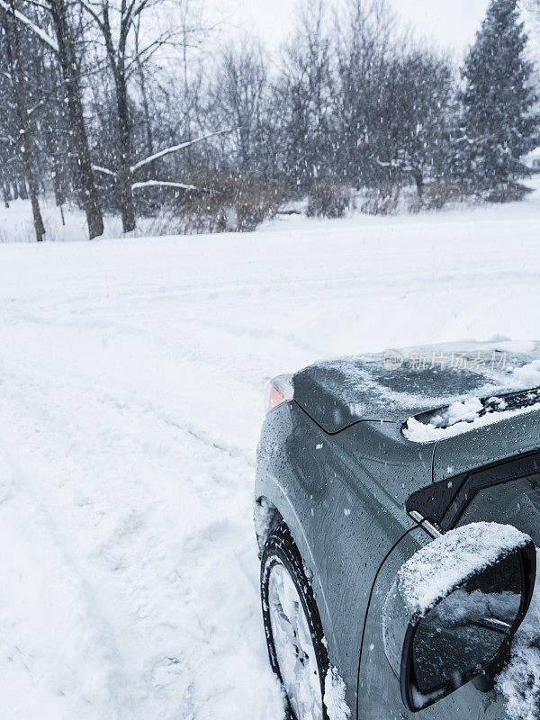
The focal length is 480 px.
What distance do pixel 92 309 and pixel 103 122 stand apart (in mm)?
14900

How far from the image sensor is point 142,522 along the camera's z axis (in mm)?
3090

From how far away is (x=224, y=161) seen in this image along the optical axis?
2902cm

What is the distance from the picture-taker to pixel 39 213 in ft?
57.4

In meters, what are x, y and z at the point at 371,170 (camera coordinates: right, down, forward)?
(5.70, -10.66, 26.95)

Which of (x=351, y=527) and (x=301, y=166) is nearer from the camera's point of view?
(x=351, y=527)

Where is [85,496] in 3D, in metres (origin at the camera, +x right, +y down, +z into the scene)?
(-1.29, 0.95, 3.34)

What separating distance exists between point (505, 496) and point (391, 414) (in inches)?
20.4

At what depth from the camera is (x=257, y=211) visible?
16.2 m

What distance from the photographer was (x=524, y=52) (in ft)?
88.7

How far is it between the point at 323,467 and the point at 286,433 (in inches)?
15.4

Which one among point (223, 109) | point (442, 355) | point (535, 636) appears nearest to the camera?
point (535, 636)

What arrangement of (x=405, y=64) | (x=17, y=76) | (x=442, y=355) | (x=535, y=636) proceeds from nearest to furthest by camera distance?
(x=535, y=636) < (x=442, y=355) < (x=17, y=76) < (x=405, y=64)

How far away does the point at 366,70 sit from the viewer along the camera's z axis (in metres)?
28.4

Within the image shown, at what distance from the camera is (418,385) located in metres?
1.93

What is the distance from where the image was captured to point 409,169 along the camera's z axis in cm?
2612

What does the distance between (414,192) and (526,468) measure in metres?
24.1

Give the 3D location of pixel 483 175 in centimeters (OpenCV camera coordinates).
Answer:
(1193, -1032, 2673)

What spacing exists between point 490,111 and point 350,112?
768cm

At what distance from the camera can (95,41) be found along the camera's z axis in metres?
14.6

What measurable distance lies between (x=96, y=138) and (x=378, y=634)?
2120cm

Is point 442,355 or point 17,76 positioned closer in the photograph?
point 442,355

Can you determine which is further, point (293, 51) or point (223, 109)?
point (223, 109)
